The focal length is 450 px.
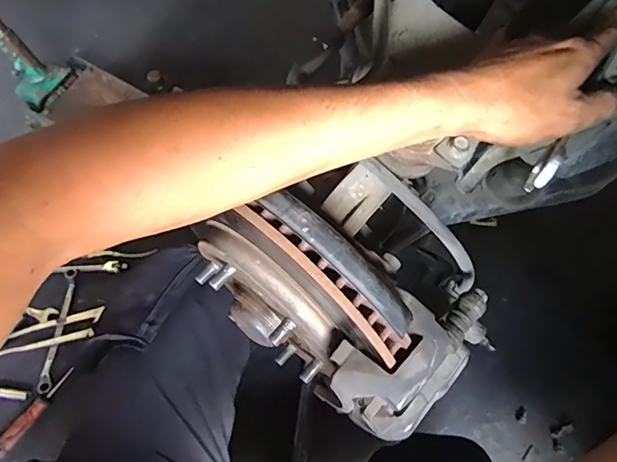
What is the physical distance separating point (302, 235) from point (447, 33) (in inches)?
8.41

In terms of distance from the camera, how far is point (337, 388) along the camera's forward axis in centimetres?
34.1

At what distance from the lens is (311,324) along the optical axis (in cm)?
35.9

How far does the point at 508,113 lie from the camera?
27.5 cm

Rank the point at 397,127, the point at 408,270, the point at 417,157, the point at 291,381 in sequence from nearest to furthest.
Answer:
the point at 397,127, the point at 417,157, the point at 291,381, the point at 408,270

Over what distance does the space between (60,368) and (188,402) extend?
40.0 cm

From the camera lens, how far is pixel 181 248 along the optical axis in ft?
2.127

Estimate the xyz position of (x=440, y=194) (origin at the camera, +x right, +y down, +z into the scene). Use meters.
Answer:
(0.164, -0.045, 0.551)

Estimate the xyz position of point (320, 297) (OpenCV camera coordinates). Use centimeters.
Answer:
(0.9, 5.2, 35.2)

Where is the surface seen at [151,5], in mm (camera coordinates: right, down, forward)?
(-488, -702, 1406)

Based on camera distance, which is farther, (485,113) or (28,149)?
(485,113)

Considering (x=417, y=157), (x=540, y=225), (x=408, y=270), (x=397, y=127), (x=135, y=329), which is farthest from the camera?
(x=540, y=225)

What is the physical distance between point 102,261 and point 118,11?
2.918 feet

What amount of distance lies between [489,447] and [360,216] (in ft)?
2.232

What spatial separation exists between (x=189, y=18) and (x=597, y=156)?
4.497 ft

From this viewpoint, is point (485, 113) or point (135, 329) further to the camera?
point (135, 329)

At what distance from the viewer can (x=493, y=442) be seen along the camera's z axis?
816mm

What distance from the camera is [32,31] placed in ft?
4.288

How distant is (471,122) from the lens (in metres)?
0.275

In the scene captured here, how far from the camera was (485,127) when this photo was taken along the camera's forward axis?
0.281m

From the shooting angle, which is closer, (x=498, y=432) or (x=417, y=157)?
(x=417, y=157)

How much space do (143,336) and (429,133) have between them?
447 mm

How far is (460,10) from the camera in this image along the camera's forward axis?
0.412 meters
